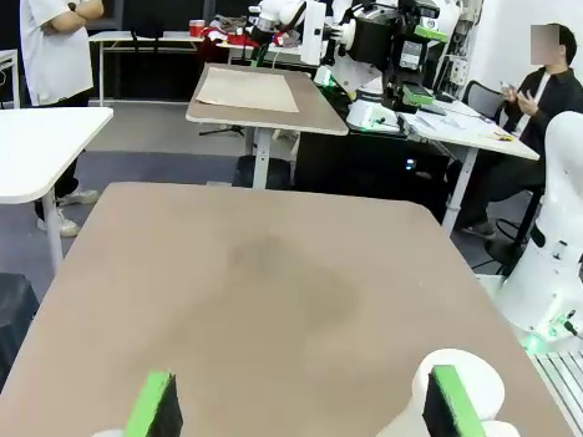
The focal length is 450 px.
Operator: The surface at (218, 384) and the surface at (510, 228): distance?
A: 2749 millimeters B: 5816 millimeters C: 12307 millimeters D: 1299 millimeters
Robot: A: 2749 millimeters
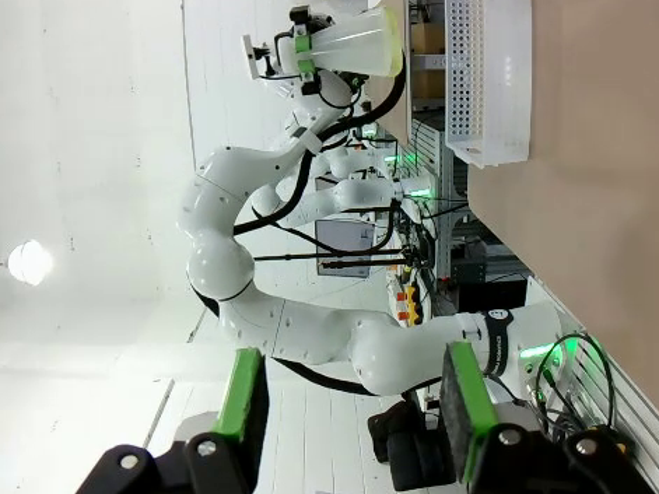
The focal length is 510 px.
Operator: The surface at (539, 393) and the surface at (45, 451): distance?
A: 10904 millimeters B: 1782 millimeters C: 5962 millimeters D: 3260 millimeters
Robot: D: 3260 millimeters
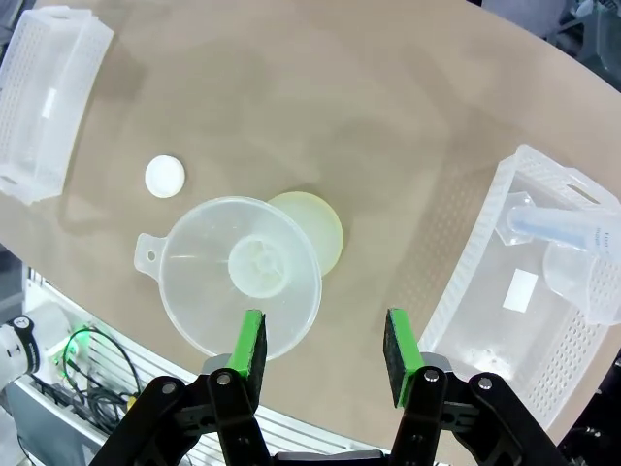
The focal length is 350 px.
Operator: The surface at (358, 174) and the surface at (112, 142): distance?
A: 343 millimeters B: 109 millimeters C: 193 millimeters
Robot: A: 343 millimeters
